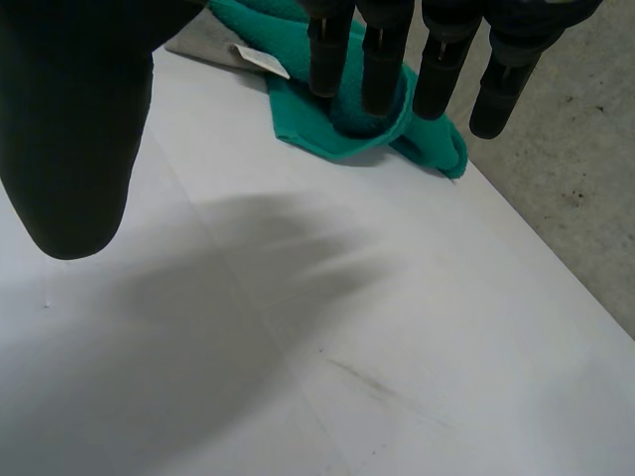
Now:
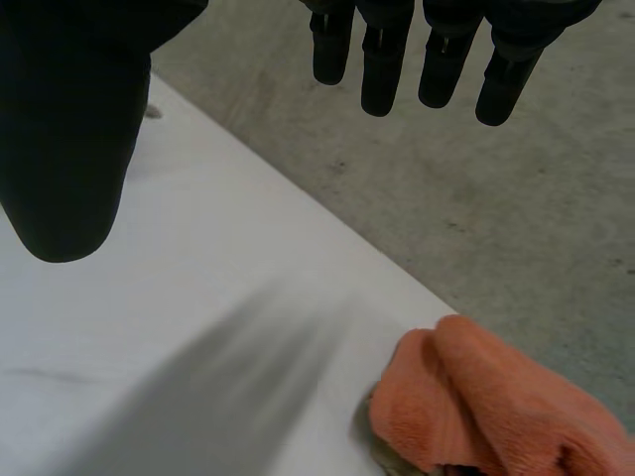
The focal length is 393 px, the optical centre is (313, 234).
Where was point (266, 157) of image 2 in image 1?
[484, 169]
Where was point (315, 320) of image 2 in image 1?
[566, 378]
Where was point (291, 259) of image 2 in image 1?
[528, 294]
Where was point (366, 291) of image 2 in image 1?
[603, 354]
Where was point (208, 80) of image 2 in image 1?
hidden
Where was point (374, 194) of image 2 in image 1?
[615, 239]
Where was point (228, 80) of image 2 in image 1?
[463, 81]
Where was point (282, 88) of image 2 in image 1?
[527, 98]
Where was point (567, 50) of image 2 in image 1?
out of view
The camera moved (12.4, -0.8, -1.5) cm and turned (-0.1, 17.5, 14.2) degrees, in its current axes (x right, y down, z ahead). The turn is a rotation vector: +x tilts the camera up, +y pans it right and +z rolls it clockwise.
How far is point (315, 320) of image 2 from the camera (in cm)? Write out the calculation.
Same point in image 1: (566, 378)
Lens distortion: small
Corrected for the turn = (566, 378) rotated by (0.1, -17.5, -14.2) degrees = (444, 314)
Parallax in x = 444 - 315 = 129 px
Pixels from centre = 444 - 313 = 131 px
Depth = (focal length * move right - pixels from centre * move ahead) / parallax = (393 * 12.4 - 131 * (-1.5)) / 129 = (4873.2 - (-196.5)) / 129 = 5069.7 / 129 = 39.3 cm
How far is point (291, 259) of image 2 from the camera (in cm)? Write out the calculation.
Same point in image 1: (528, 294)
Lens distortion: small
Corrected for the turn = (528, 294) rotated by (0.1, -17.5, -14.2) degrees = (399, 252)
Parallax in x = 399 - 291 = 108 px
Pixels from centre = 399 - 313 = 86 px
Depth = (focal length * move right - pixels from centre * move ahead) / parallax = (393 * 12.4 - 86 * (-1.5)) / 108 = (4873.2 - (-129)) / 108 = 5002.2 / 108 = 46.3 cm
